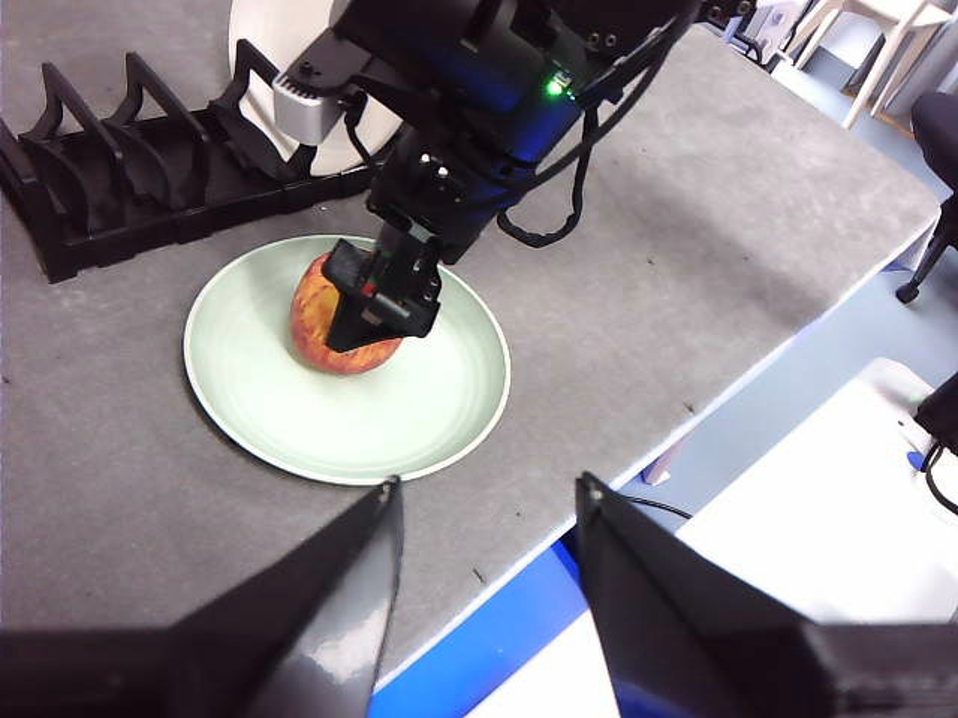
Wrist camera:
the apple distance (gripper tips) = 283 millimetres
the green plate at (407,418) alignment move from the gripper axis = left: 52 millimetres; down: 112 millimetres
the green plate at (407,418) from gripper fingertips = 298 millimetres
